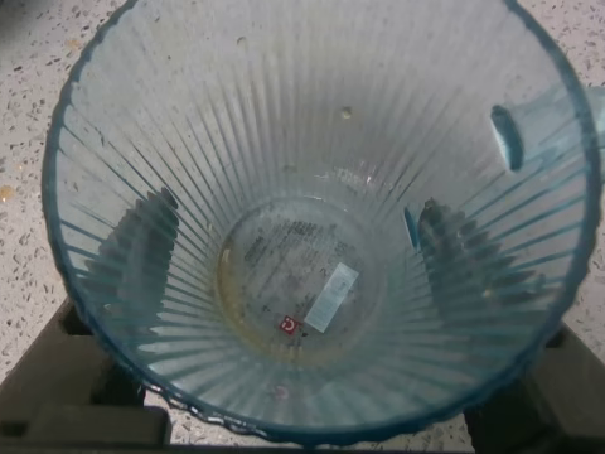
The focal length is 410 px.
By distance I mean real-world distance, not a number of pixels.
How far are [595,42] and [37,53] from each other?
0.270 m

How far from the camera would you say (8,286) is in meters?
0.157

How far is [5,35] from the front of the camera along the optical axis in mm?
191

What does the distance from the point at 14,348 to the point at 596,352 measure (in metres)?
0.227

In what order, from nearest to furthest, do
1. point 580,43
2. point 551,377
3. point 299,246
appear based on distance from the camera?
point 551,377 → point 299,246 → point 580,43

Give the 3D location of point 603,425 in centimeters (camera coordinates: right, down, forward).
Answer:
(4.7, 3.1, 6.9)

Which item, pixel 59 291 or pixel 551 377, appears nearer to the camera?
pixel 551 377

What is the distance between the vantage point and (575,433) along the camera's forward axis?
6.8 cm

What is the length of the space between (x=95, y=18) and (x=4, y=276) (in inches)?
5.27

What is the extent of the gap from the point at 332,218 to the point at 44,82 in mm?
153

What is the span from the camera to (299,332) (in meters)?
0.148

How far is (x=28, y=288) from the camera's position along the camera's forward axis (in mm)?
157

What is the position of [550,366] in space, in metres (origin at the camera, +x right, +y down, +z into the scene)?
(0.045, 0.025, 0.079)

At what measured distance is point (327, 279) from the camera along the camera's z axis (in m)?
0.153

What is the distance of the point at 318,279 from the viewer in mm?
153

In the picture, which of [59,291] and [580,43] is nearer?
[59,291]

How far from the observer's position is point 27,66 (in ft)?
0.612

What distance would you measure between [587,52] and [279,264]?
181mm

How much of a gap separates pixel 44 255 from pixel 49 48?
106 mm

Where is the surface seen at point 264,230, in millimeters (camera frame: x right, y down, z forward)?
(-15, 1, 155)

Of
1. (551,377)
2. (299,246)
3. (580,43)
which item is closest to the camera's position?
(551,377)

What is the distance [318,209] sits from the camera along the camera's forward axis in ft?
0.515
